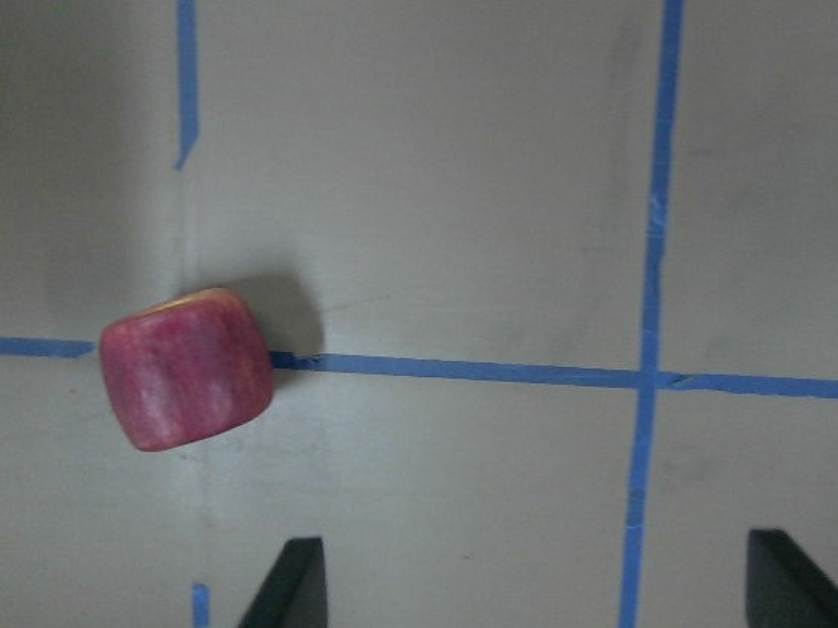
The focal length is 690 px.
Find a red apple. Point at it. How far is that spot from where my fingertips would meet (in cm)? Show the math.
Where the fingertips would meet: pixel (532, 554), depth ≈ 16.0 cm
Red apple: pixel (187, 367), depth ≈ 31.5 cm
Ahead = object depth − fingertip depth = 31.5 − 16.0 = 15.5 cm
Right of the fingertips ≈ -14.7 cm
Down from the fingertips ≈ -2.7 cm
Straight-line distance = √(ahead² + right² + down²) = √(15.5² + (-14.7)² + (-2.7)²) = 21.5 cm
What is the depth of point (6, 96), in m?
0.356
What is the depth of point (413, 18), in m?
0.342
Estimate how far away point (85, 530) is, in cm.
39.6
